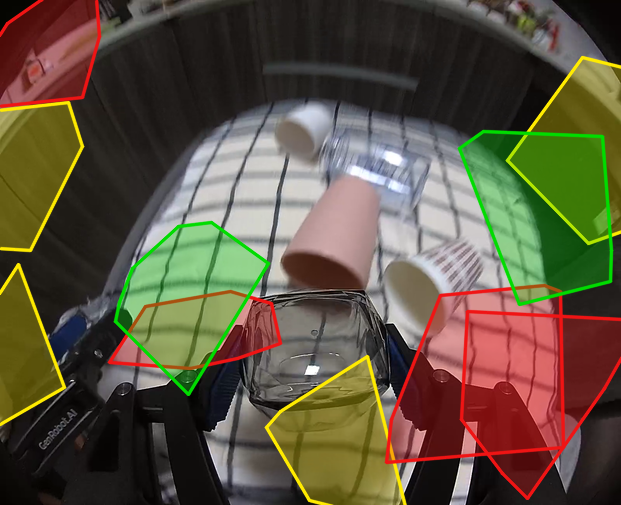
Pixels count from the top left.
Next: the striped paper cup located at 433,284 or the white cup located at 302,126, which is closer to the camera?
The striped paper cup.

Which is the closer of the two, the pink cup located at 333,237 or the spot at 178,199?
The pink cup located at 333,237.

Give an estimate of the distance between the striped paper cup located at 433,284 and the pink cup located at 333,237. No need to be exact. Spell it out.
Eight centimetres.

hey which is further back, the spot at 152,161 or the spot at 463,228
The spot at 152,161.

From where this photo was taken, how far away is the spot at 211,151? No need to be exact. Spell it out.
Thirty-four centimetres.

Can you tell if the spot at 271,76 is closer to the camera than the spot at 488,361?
No.

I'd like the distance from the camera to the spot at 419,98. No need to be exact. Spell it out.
Sixty-seven centimetres.

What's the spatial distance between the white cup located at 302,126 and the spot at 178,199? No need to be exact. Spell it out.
Twenty centimetres.

